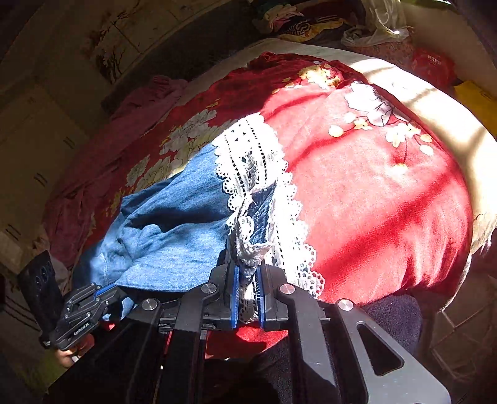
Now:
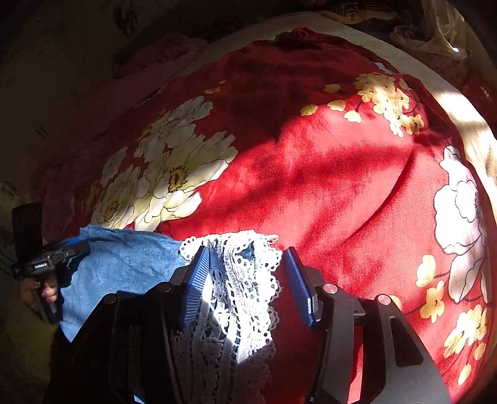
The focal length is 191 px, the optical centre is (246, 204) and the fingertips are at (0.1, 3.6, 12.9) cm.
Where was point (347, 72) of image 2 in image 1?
[294, 70]
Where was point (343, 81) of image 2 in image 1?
[292, 75]
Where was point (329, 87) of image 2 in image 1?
[285, 79]
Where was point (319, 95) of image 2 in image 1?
[280, 84]
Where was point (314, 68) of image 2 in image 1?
[277, 74]
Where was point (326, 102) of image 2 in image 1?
[284, 85]
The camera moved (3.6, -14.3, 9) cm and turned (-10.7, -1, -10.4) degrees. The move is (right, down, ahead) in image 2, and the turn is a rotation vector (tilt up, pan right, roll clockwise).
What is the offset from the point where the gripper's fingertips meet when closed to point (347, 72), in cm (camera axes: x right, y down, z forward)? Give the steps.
Same point in image 1: (294, 70)
Lens distortion: too large to triangulate
Depth by eye ~ 16.0 cm
Right of the camera ~ 11.7 cm
Down from the camera ~ -15.3 cm
From the fingertips = (right, down, depth) - fingertips = (11.7, -15.3, 16.0) - (0.1, 3.6, 12.9) = (11.6, -18.9, 3.1) cm
Would the fingertips close on that exact spot? no
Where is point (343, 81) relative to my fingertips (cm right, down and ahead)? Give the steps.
Same point in image 1: (292, 75)
Lens distortion: too large to triangulate
Depth by eye ~ 15.2 cm
Right of the camera ~ 10.2 cm
Down from the camera ~ -13.0 cm
From the fingertips = (right, down, depth) - fingertips = (10.2, -13.0, 15.2) - (0.1, 3.6, 12.9) = (10.1, -16.6, 2.3) cm
Would the fingertips close on that exact spot? no
